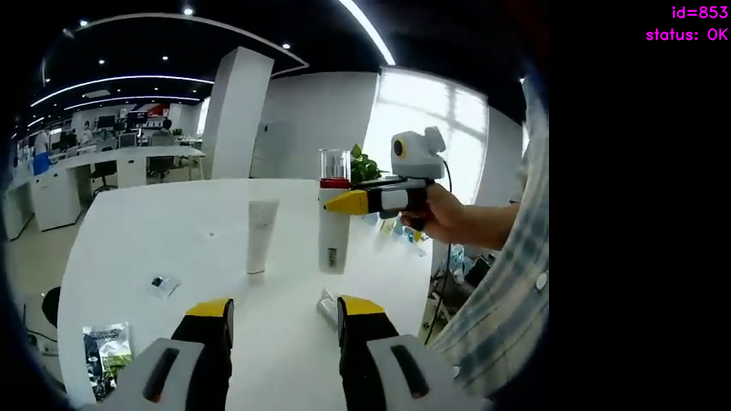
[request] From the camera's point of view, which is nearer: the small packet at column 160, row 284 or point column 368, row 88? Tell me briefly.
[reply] The small packet at column 160, row 284.
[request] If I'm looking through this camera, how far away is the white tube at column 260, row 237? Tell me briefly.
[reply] 0.331 m.
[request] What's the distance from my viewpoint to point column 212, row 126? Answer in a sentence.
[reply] Its depth is about 2.382 m.
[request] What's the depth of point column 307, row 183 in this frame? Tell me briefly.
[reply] 1.426 m, roughly.
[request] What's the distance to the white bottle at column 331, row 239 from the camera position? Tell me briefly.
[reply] Maybe 0.221 m.
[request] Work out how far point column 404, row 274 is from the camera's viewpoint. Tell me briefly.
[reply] Roughly 0.494 m.
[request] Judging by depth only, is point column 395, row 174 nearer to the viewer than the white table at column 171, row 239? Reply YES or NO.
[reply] YES.
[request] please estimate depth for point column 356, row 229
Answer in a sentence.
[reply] It's about 0.775 m away.
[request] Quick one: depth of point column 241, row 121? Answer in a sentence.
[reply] That's 2.421 m.
